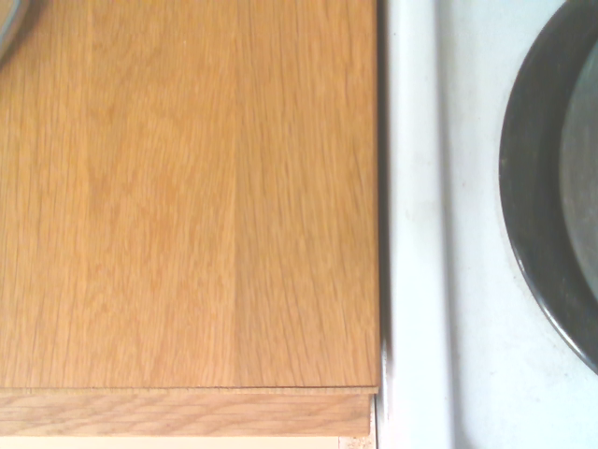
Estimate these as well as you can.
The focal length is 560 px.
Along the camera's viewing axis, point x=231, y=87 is 19 centimeters out.
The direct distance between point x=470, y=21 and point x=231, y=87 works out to 9 centimeters.
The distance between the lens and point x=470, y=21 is 20 centimeters.
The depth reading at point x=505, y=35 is 20 centimeters.
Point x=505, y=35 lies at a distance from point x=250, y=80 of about 9 centimeters.
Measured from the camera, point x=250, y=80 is 19 centimeters away.
